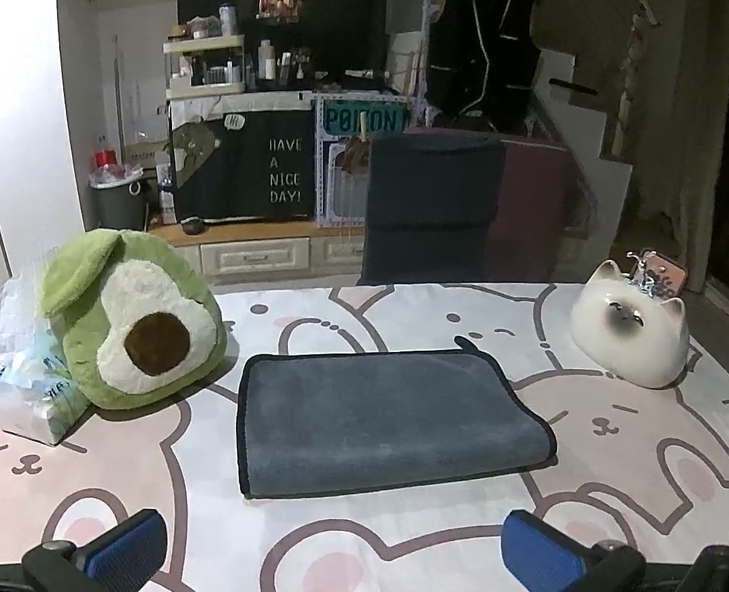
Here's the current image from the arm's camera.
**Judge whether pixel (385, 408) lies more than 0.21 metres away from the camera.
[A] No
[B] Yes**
B

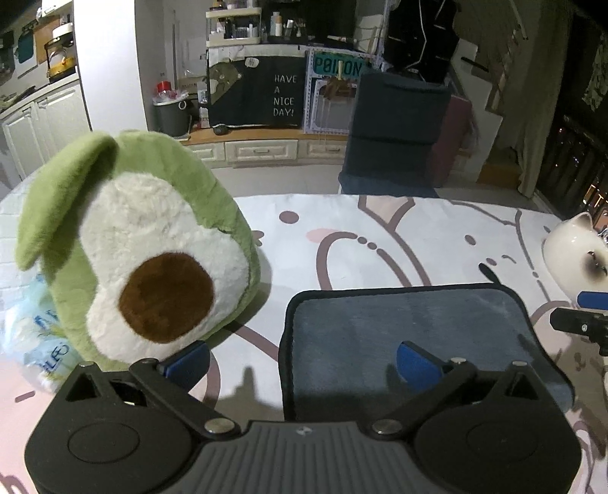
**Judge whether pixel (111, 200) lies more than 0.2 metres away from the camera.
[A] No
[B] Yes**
A

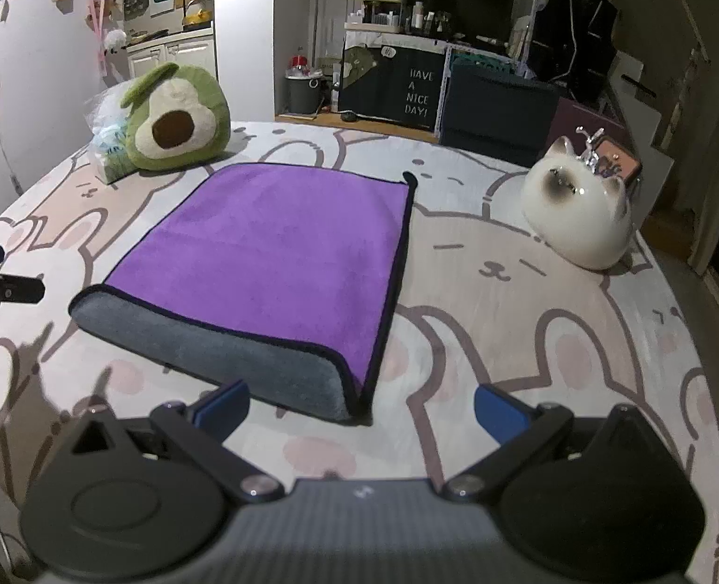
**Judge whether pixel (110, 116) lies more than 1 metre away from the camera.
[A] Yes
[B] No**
B

